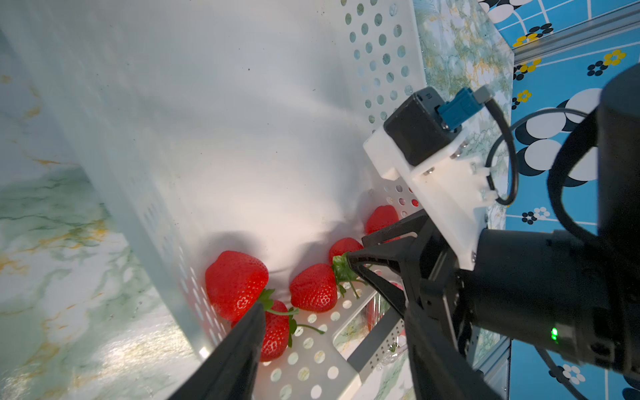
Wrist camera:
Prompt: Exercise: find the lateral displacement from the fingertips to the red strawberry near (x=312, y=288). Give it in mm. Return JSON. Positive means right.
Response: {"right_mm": -16}

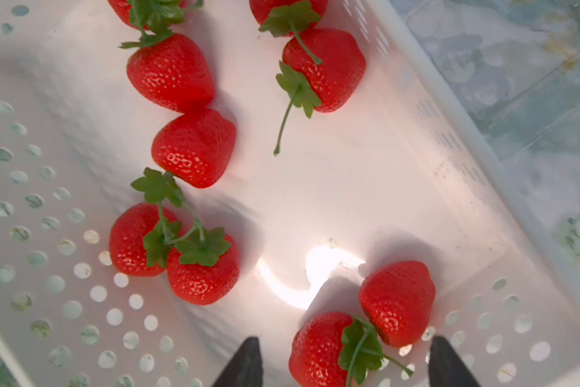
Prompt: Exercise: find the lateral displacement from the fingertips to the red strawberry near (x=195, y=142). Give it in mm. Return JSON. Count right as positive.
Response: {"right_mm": -76}

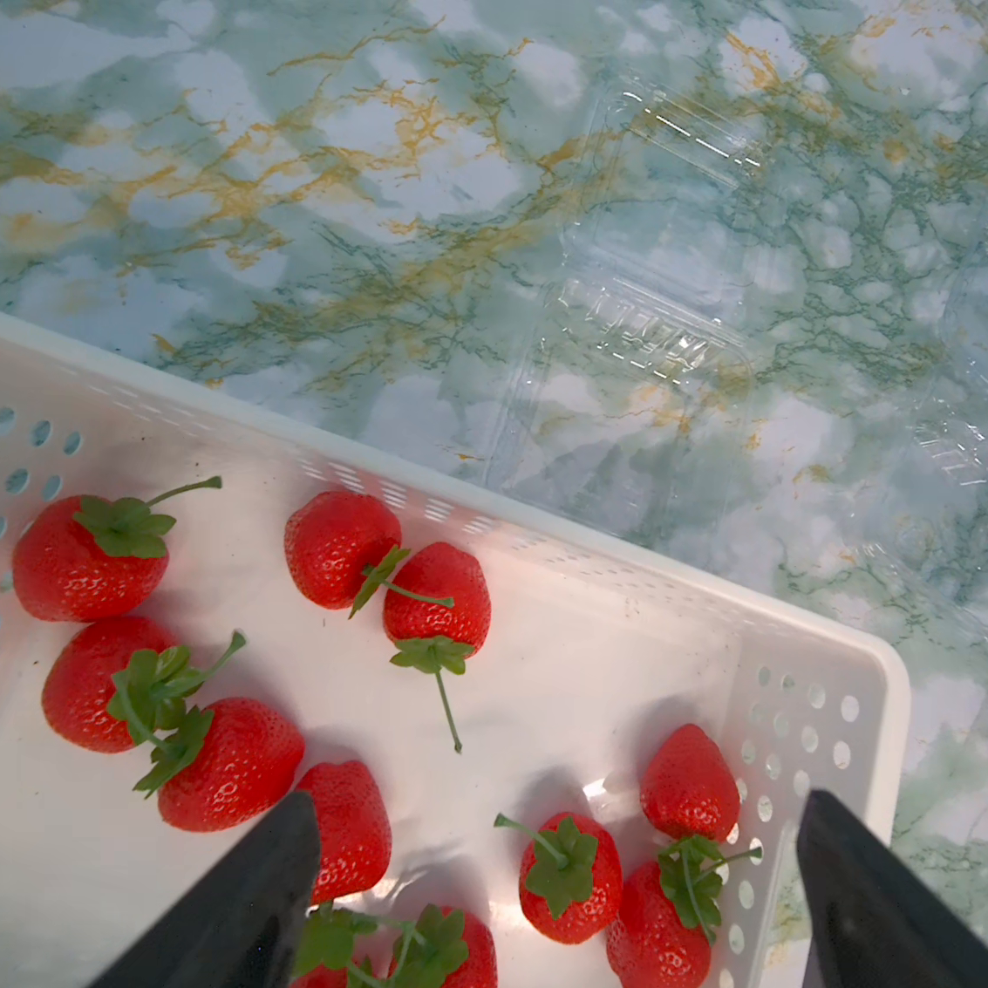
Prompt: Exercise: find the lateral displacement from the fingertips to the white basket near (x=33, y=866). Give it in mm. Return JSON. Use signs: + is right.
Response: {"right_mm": -178}

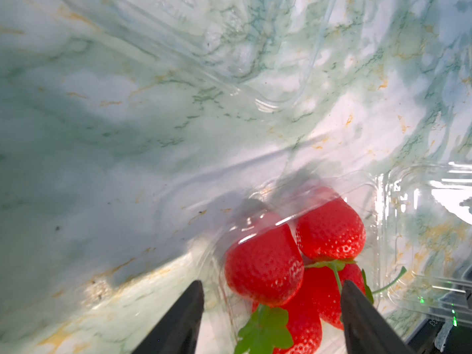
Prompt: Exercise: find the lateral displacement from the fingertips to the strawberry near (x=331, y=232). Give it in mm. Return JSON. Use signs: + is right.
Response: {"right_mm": 36}

